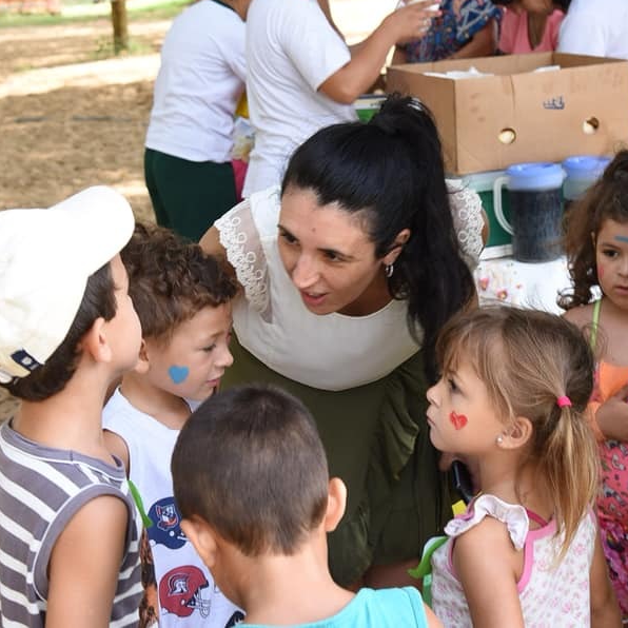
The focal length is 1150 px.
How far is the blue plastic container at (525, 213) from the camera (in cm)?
325.2
